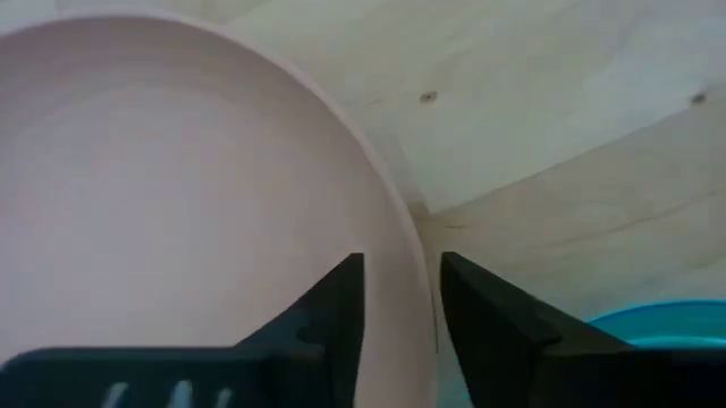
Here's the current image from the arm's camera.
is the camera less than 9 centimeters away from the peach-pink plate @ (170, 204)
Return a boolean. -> false
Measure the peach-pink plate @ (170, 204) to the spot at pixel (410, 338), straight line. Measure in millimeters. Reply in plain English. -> The distance of the peach-pink plate @ (170, 204) from the spot at pixel (410, 338) is about 98 millimeters.
